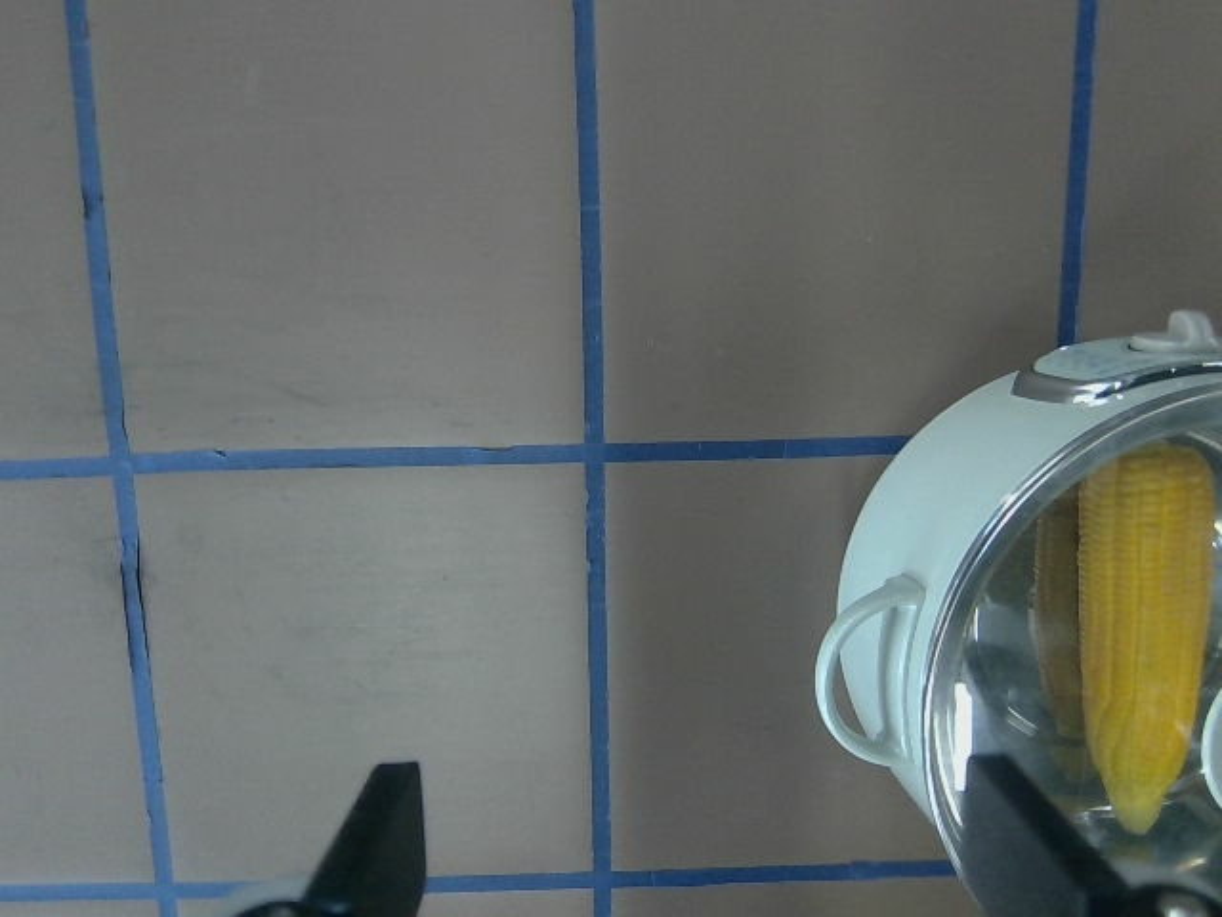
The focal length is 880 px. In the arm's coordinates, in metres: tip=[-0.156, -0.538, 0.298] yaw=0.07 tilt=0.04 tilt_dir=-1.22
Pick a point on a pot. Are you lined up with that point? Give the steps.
Pot: pixel (930, 644)
Going straight down, the gripper lands at: (634, 492)
Error right in the image ~ 0.105 m
Error up in the image ~ -0.033 m
Image right, in the arm's axes = (cos(yaw), sin(yaw)) = (cos(0.07), sin(0.07)) = (0.998, 0.070)
Image up, in the arm's axes = (-sin(yaw), cos(yaw)) = (-0.070, 0.998)
Move = error right * image right + error up * image up = 0.105 * (0.998, 0.070) + (-0.033) * (-0.070, 0.998) = (0.107, -0.026) m
Goal = tip + move = (-0.156, -0.538) + (0.107, -0.026) = (-0.049, -0.564) m
Distance to move = sqrt(0.107**2 + (-0.026)**2) = 0.110 m
Lined up (within 0.02 m)? 0.110 >= 0.02, so no
